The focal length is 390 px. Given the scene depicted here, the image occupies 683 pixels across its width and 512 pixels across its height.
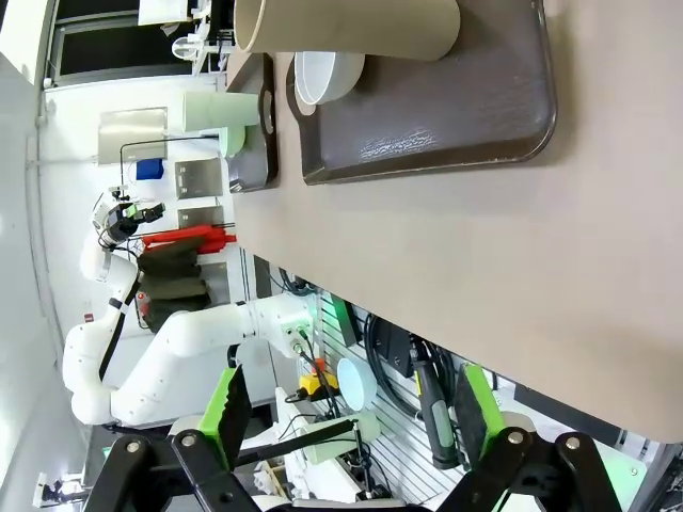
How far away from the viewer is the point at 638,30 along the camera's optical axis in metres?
0.141

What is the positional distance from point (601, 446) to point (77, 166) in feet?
14.777

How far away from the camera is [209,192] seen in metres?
3.992

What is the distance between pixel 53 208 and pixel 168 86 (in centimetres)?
181.0

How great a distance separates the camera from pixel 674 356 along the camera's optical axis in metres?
0.156

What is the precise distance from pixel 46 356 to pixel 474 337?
14.106 feet

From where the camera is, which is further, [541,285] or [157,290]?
[157,290]

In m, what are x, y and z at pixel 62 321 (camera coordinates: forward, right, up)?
(3.507, -3.198, -0.637)

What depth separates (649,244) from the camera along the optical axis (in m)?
0.168

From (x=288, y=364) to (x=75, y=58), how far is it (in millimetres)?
4142

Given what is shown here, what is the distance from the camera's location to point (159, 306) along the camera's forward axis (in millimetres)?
3769

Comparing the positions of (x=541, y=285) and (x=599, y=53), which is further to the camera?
(x=541, y=285)

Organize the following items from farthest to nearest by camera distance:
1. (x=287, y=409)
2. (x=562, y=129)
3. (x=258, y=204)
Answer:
(x=287, y=409)
(x=258, y=204)
(x=562, y=129)

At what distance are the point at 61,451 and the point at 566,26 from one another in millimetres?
4456

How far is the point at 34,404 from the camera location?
8.298ft

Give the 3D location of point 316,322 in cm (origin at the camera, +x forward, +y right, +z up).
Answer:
(100.3, -7.9, -15.1)

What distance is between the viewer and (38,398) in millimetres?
2658

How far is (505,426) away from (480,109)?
9.42 inches

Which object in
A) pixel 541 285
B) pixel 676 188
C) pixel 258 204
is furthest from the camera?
pixel 258 204

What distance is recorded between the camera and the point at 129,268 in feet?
3.301

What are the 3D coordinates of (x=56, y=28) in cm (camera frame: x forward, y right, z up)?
(283.5, -325.5, 265.4)

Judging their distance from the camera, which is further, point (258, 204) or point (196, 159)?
point (196, 159)

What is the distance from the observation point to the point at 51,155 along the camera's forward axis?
316.2 centimetres
